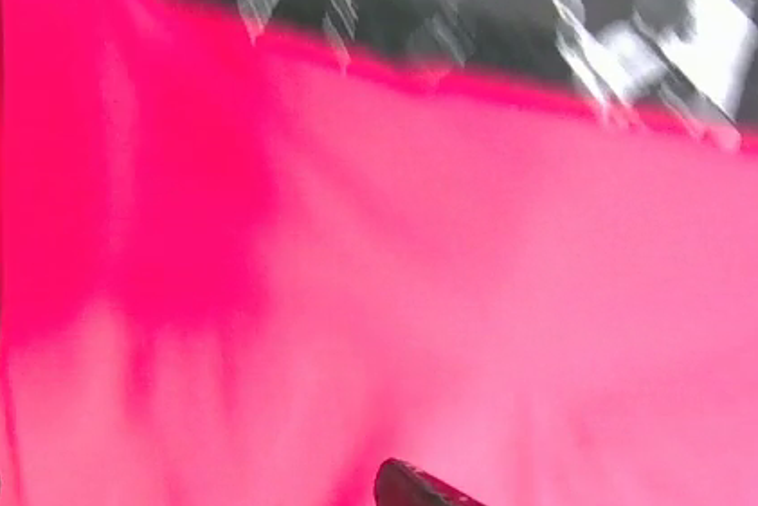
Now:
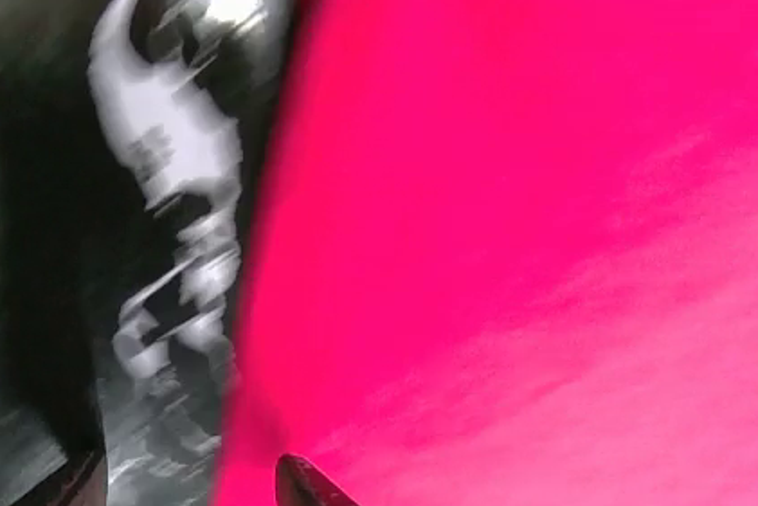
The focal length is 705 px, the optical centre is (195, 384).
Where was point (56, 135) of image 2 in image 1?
out of view
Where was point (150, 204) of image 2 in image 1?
out of view
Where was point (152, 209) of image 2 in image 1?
out of view
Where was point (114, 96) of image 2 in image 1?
out of view
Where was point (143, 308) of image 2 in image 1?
out of view
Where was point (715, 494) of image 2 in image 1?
out of view
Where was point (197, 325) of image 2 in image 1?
out of view
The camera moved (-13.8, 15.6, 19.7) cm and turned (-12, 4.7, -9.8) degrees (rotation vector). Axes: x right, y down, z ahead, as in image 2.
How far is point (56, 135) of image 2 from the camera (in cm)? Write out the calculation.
Match in image 1: out of view, so can't triangulate
Estimated depth ≈ 11.2 cm
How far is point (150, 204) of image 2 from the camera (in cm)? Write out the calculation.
Match in image 1: out of view, so can't triangulate
Estimated depth ≈ 12.1 cm
